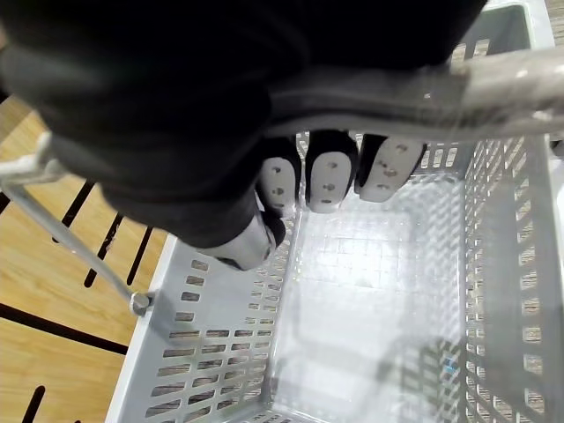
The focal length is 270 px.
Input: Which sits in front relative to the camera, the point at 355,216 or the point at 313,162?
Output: The point at 313,162.
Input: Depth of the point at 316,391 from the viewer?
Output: 304 millimeters.
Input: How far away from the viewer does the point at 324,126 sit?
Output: 68 millimeters.
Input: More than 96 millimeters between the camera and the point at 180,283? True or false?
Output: True.
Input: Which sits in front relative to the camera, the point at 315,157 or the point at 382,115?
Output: The point at 382,115.
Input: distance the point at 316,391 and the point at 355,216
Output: 214 millimeters.
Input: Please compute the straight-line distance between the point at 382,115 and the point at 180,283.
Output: 197 millimeters.
